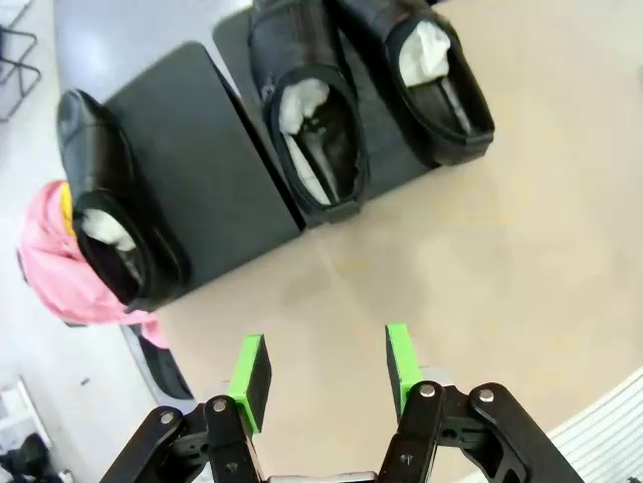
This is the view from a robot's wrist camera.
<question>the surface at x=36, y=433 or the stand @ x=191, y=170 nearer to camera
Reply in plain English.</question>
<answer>Between the surface at x=36, y=433 and the stand @ x=191, y=170, the lens is nearest to the stand @ x=191, y=170.</answer>
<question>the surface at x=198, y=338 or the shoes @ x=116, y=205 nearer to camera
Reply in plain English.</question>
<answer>Between the surface at x=198, y=338 and the shoes @ x=116, y=205, the lens is nearest to the shoes @ x=116, y=205.</answer>
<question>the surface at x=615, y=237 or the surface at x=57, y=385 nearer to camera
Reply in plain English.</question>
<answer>Between the surface at x=615, y=237 and the surface at x=57, y=385, the lens is nearest to the surface at x=615, y=237.</answer>
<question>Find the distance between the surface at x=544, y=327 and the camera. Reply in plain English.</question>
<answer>The distance between the lens and the surface at x=544, y=327 is 0.390 m.</answer>
